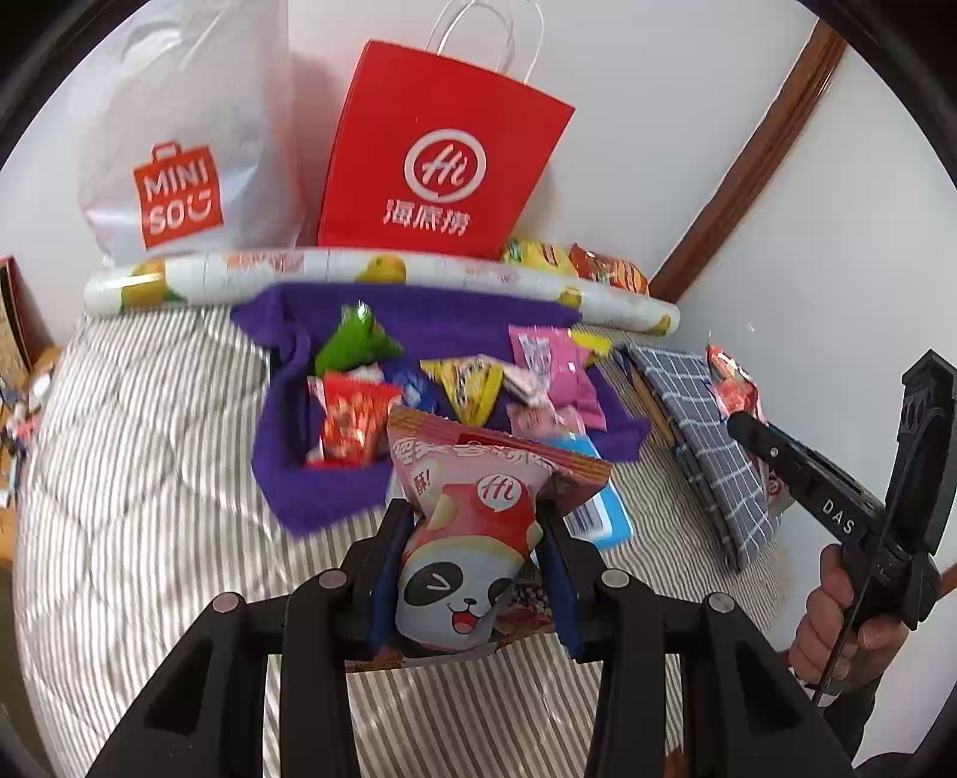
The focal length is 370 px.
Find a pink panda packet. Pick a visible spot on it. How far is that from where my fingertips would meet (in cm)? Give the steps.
Where the fingertips would meet: at (470, 511), depth ~ 13.1 cm
Pink panda packet: at (549, 352), depth ~ 33.2 cm
Forward = object depth - fingertip depth = 33.2 - 13.1 = 20.1 cm
Right of the fingertips ~ 7.3 cm
Down from the fingertips ~ -9.3 cm
Straight-line distance = sqrt(forward**2 + right**2 + down**2) = sqrt(20.1**2 + 7.3**2 + (-9.3)**2) = 23.3 cm
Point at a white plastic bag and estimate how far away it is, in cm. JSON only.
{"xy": [214, 182], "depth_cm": 21.1}
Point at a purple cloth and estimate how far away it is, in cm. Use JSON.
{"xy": [290, 319], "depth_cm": 29.0}
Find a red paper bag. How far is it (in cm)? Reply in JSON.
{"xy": [443, 147], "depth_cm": 28.9}
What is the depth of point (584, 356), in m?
0.329
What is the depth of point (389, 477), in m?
0.228
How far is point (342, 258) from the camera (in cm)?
31.3
